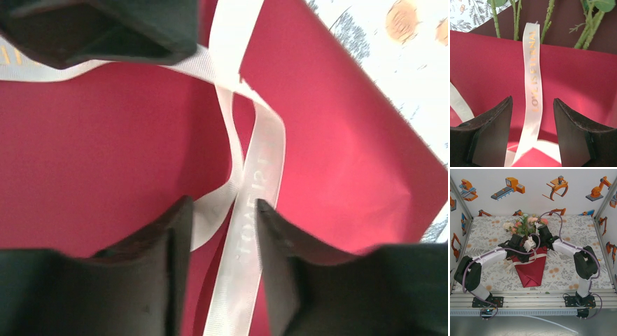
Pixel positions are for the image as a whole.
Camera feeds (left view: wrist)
If I drew a straight line from the crossed ribbon at pixel column 247, row 231 to the spot at pixel column 241, row 212, how long would it be? In inches, please.
=> 0.5
the depth at the crossed ribbon at pixel column 247, row 231? In inches, please.
=> 6.8
is the spot at pixel column 73, row 113 more distant from the lens than the spot at pixel column 241, row 212
=> No
How much extra distance from the camera does the spot at pixel column 119, row 94 have compared with the spot at pixel column 22, row 251? In inches, please.
=> 4.3
What's the distance between the spot at pixel column 73, row 113 and the spot at pixel column 119, row 94? In inches, please.
=> 1.0
Depth estimate for the spot at pixel column 83, row 46, please. In inches, please.
=> 3.5
So how far away from us is the spot at pixel column 49, row 35 in this picture? In inches, please.
=> 3.3
